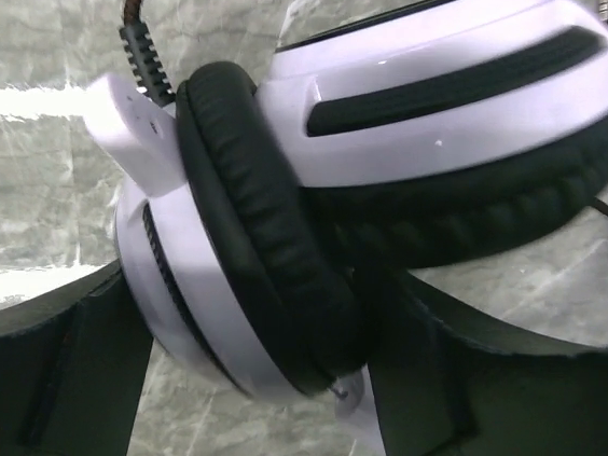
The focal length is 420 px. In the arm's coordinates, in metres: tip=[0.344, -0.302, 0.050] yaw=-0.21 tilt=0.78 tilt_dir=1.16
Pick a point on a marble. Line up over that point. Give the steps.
Marble: pixel (28, 11)
Going straight down, the gripper lands at: (261, 250)
Error right in the picture ≈ -0.086 m
Error up in the picture ≈ 0.087 m
Picture right, in the arm's axes = (cos(yaw), sin(yaw)) = (cos(-0.21), sin(-0.21)) = (0.978, -0.208)
Picture up, in the arm's axes = (-sin(yaw), cos(yaw)) = (0.208, 0.978)
Move = error right * picture right + error up * picture up = -0.086 * (0.978, -0.208) + 0.087 * (0.208, 0.978) = (-0.066, 0.103) m
New position = tip + move = (0.344, -0.302) + (-0.066, 0.103) = (0.278, -0.199) m
Distance to move = sqrt((-0.066)^2 + 0.103^2) = 0.122 m
Lined up before the move (within 0.02 m)? 0.122 >= 0.02, so no
